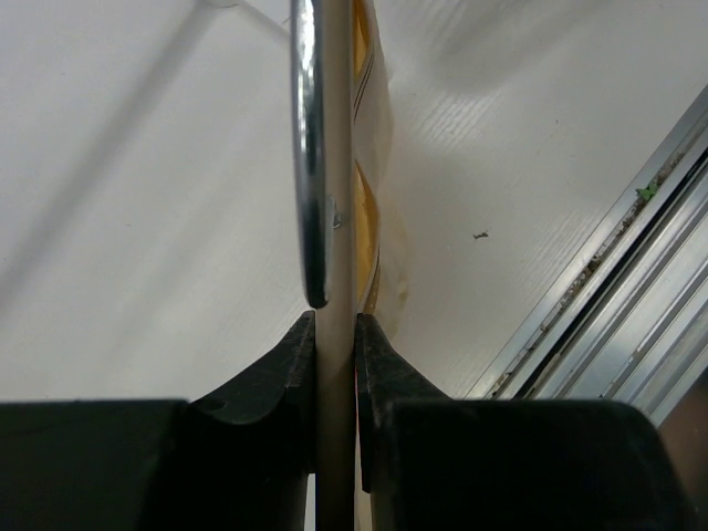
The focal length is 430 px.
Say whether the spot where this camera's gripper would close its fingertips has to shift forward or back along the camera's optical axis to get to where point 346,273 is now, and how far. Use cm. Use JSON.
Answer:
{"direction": "back", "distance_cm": 3.5}

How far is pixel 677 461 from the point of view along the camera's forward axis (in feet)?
1.111

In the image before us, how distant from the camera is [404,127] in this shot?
1.245 ft

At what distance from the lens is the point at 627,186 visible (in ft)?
1.166

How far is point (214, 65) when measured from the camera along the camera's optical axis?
404mm

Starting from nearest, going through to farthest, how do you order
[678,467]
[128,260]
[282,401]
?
[282,401]
[678,467]
[128,260]

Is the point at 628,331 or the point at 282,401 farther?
the point at 628,331

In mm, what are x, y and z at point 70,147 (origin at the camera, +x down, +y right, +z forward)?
(-122, -281, 420)

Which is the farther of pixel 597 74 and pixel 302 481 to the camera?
pixel 597 74

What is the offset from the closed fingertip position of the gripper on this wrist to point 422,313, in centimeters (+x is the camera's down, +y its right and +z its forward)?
(2.0, 6.1, 22.1)

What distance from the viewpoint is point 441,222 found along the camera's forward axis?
1.220 feet

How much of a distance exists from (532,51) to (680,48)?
4.62 inches

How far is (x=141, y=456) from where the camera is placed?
0.109 feet

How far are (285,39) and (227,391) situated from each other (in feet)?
1.297

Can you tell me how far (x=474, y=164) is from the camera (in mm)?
371

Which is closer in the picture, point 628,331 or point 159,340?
point 628,331

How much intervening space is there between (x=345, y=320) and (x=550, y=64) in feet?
1.167

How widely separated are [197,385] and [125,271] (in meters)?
0.128

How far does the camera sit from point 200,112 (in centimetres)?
40.4

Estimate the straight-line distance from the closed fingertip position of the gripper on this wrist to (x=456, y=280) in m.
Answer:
0.237

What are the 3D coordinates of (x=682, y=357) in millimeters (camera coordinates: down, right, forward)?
(69, 259, 341)

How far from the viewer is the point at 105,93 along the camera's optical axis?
417 mm

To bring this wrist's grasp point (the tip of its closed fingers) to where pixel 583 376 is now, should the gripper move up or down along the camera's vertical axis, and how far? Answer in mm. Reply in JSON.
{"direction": "down", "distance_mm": 70}

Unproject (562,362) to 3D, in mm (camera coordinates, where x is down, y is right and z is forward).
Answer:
(75, 169, 355)

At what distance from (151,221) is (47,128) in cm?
14.8

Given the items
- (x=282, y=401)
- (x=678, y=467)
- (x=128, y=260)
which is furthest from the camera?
(x=128, y=260)

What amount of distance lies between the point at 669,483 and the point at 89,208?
0.482 meters
